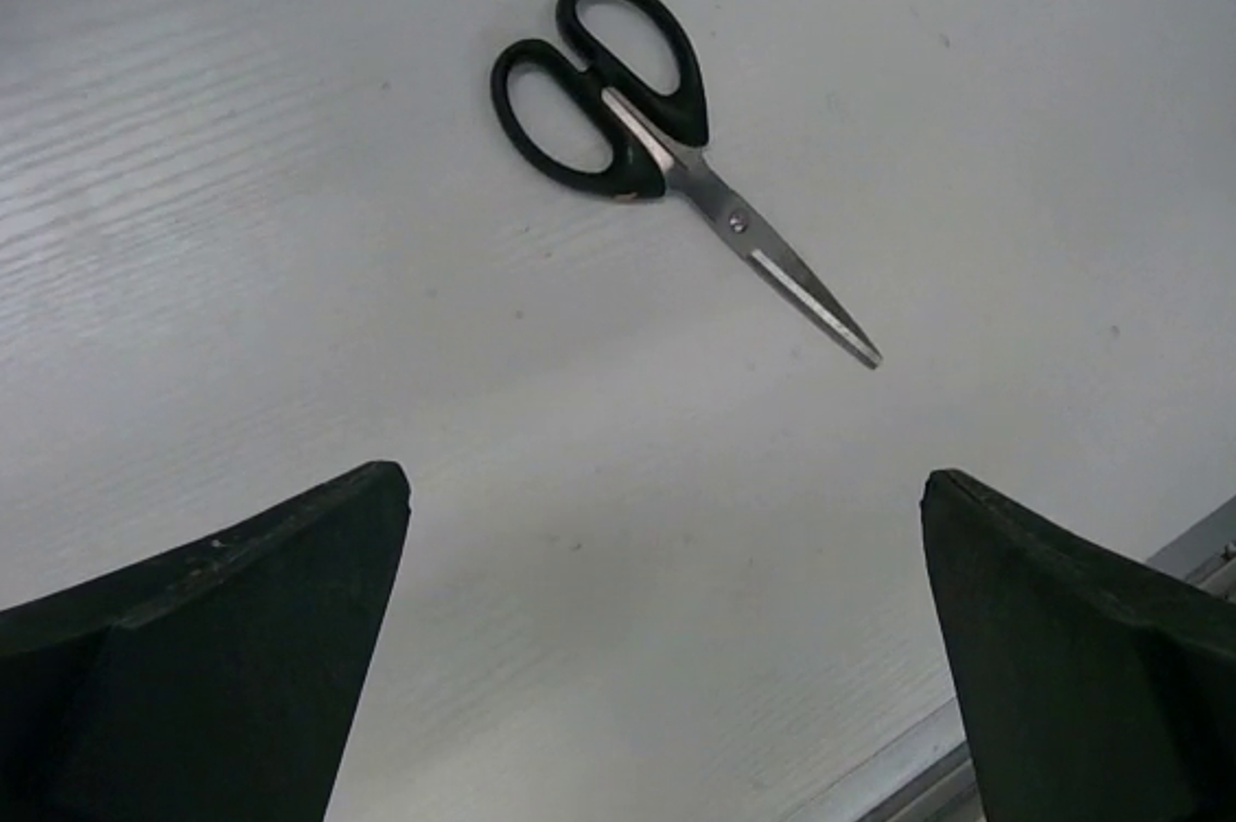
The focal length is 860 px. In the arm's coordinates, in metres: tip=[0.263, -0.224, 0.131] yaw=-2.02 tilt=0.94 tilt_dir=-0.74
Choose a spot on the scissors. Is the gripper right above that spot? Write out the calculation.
Scissors: pixel (659, 132)
Spot straight below the gripper: (531, 442)
Error right in the picture ≈ 0.038 m
Error up in the picture ≈ 0.096 m
Picture right, in the arm's axes = (cos(yaw), sin(yaw)) = (cos(-2.02), sin(-2.02)) = (-0.434, -0.901)
Picture up, in the arm's axes = (-sin(yaw), cos(yaw)) = (0.901, -0.434)
Move = error right · picture right + error up · picture up = 0.038 · (-0.434, -0.901) + 0.096 · (0.901, -0.434) = (0.070, -0.076) m
Target = tip + move = (0.263, -0.224) + (0.070, -0.076) = (0.333, -0.300) m
Distance to move = √(0.070² + (-0.076)²) = 0.103 m
Lined up (within 0.02 m)? 0.103 ≥ 0.02, so no
